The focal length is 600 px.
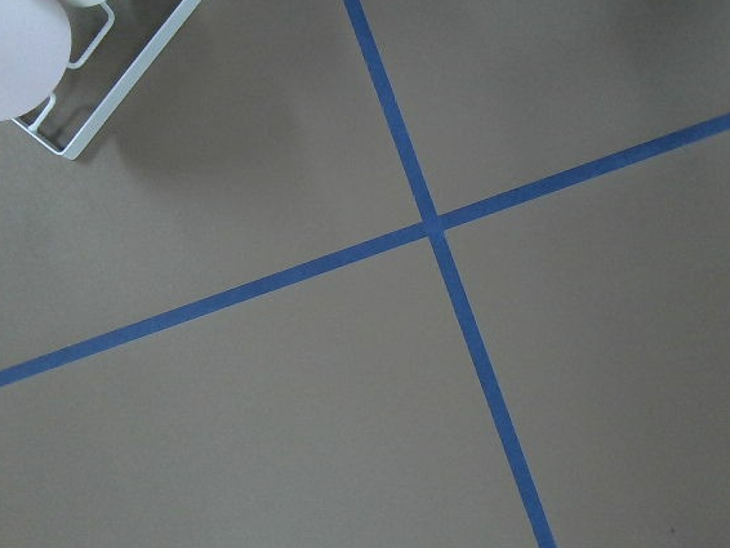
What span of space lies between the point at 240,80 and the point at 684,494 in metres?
0.374

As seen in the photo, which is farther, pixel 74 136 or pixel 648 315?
pixel 74 136

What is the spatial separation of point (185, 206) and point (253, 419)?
143 millimetres

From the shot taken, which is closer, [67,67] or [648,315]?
[648,315]

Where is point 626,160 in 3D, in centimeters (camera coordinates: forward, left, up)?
(36.3, -15.9, 6.9)

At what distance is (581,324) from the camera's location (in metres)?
0.362

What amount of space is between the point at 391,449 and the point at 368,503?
36mm

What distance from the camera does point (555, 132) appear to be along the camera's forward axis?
14.49 inches

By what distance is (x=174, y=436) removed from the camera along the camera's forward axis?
38.4cm

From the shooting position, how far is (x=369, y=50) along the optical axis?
0.381 m

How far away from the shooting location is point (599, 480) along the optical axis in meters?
0.358

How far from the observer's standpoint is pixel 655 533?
35.3cm

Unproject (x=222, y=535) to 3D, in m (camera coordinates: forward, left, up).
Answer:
(0.378, 0.089, -0.165)

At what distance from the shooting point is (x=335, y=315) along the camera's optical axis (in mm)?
377

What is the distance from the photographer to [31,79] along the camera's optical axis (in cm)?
30.0

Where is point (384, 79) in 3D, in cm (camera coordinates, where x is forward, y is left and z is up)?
(37.9, -1.3, 12.3)

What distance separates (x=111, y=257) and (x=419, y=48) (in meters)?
0.239

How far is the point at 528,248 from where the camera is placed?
0.367 m

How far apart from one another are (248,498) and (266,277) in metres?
0.139

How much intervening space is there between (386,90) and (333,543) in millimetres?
285

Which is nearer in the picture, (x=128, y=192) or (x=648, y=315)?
(x=648, y=315)
